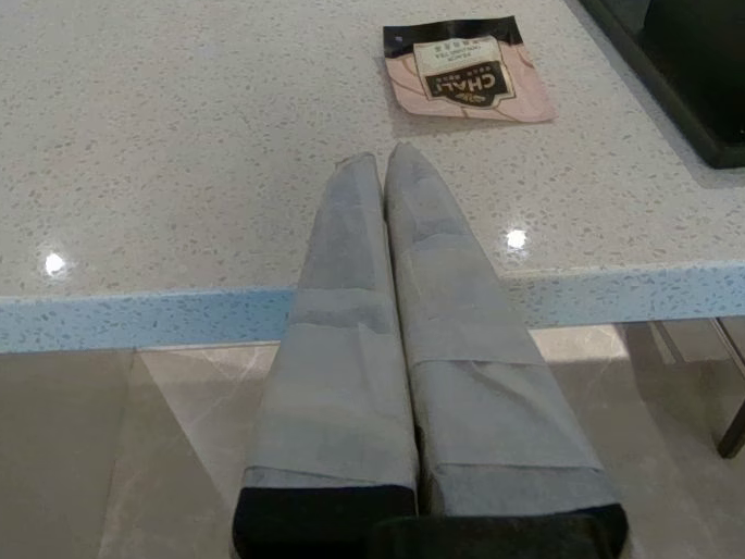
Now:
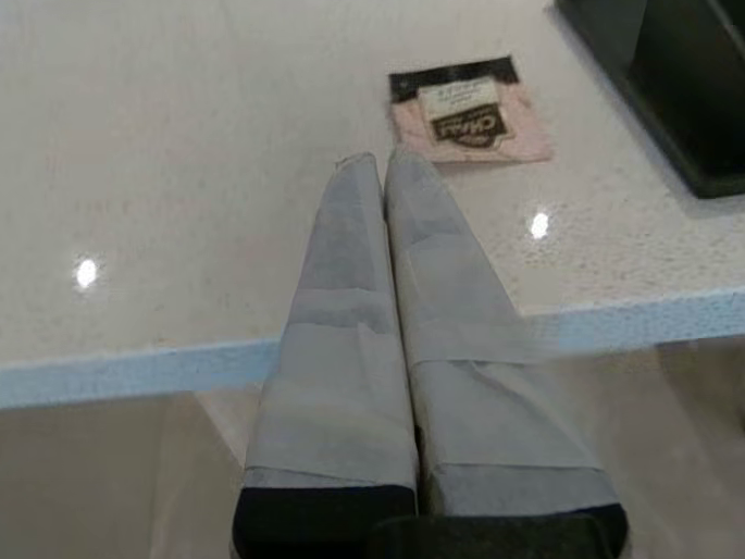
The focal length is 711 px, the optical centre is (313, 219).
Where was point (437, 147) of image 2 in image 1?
[432, 101]
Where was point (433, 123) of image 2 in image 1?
[428, 79]
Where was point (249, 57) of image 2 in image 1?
[233, 6]
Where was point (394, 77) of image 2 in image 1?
[388, 31]
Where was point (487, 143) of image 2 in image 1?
[486, 101]
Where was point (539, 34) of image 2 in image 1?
[543, 2]
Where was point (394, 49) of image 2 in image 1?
[389, 8]
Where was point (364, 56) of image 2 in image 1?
[357, 14]
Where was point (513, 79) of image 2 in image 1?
[516, 40]
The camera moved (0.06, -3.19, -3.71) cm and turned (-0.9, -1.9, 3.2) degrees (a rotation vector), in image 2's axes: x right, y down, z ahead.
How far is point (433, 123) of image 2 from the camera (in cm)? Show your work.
Same point in image 1: (428, 79)
Lens distortion: small
Corrected for the turn = (428, 79) rotated by (0.9, 1.9, -3.2) degrees = (444, 60)
Shift in y = 60 - 123 = -63 px
Pixels from centre = 60 - 219 = -159 px
Depth = (focal length × move down - pixels from centre × move ahead) / shift = (711 × (-3.19) - (-159) × (-3.71)) / (-63) = (-2268.09 - 589.89) / (-63) = -2857.98 / (-63) = 45.4 cm
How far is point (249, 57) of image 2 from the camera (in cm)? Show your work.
Same point in image 1: (233, 6)
Lens distortion: small
Corrected for the turn = (233, 6) rotated by (0.9, 1.9, -3.2) degrees = (244, -1)
Shift in y = -1 - 57 = -58 px
Pixels from centre = -1 - 219 = -220 px
Depth = (focal length × move down - pixels from centre × move ahead) / shift = (711 × (-3.19) - (-220) × (-3.71)) / (-58) = (-2268.09 - 816.2) / (-58) = -3084.29 / (-58) = 53.2 cm
